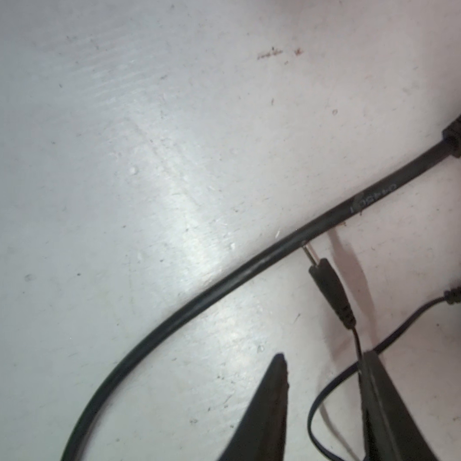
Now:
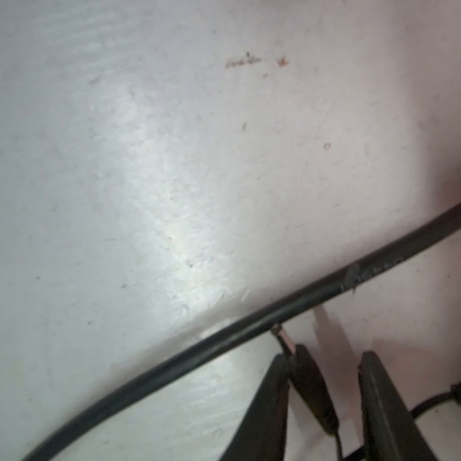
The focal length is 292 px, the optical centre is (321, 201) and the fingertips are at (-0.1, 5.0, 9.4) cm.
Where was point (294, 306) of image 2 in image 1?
[317, 228]
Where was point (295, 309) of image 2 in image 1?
[318, 230]
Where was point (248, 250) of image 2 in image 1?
[278, 196]
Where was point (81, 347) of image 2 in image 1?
[155, 280]
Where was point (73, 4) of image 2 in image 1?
[149, 24]
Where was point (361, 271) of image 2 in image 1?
[365, 196]
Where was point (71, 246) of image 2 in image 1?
[148, 200]
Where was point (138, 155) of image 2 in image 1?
[196, 128]
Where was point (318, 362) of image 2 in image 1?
[337, 273]
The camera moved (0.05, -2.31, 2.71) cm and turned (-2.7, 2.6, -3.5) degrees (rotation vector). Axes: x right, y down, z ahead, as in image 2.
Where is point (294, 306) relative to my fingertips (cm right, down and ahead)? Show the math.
Match in image 1: (317, 228)
Lens distortion: small
With the camera's turn undone = (317, 228) rotated by (2.7, -2.6, 3.5) degrees = (303, 214)
Parallax in y = 214 − 306 = -92 px
Pixels from centre = 214 − 201 = 13 px
Depth = (focal length × move down − pixels from centre × move ahead) / parallax = (292 × (-2.31) − 13 × 2.71) / (-92) = (-674.52 − 35.23) / (-92) = -709.75 / (-92) = 7.7 cm
Right of the camera ≈ -0.7 cm
Down from the camera ≈ 2.6 cm
Offset = (right, down, depth) − fingertips = (-0.7, 2.6, 7.7) − (-0.1, 5.0, 9.4) = (-0.6, -2.4, -1.7) cm
Between the fingers? no
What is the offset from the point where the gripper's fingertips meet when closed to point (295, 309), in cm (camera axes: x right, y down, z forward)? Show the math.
Match in image 1: (318, 230)
Lens distortion: small
With the camera's turn undone = (318, 230) rotated by (2.7, -2.6, 3.5) degrees = (303, 216)
Parallax in y = 216 − 309 = -93 px
Pixels from centre = 216 − 201 = 15 px
Depth = (focal length × move down − pixels from centre × move ahead) / parallax = (292 × (-2.31) − 15 × 2.71) / (-93) = (-674.52 − 40.65) / (-93) = -715.17 / (-93) = 7.7 cm
Right of the camera = (x − centre x) × depth / focal length = (295 − 321) × 7.7 / 292 = -0.7 cm
Down from the camera = (y − centre y) × depth / focal length = (309 − 201) × 7.7 / 292 = 2.8 cm
Offset = (right, down, depth) − fingertips = (-0.7, 2.8, 7.7) − (-0.1, 5.0, 9.4) = (-0.6, -2.2, -1.7) cm
Between the fingers? no
